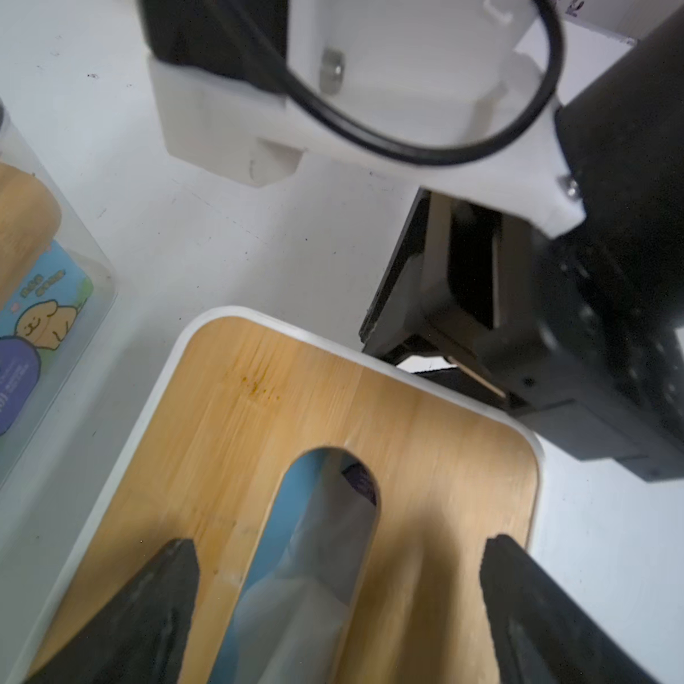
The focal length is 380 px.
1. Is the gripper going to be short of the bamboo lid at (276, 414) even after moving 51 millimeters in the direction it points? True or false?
False.
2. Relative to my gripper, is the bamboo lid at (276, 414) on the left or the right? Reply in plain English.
Aligning the TCP with the bamboo lid at (276, 414) requires a shift to the left.
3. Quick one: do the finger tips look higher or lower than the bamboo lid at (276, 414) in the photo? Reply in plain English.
In the photo, the finger tips appear lower than the bamboo lid at (276, 414).
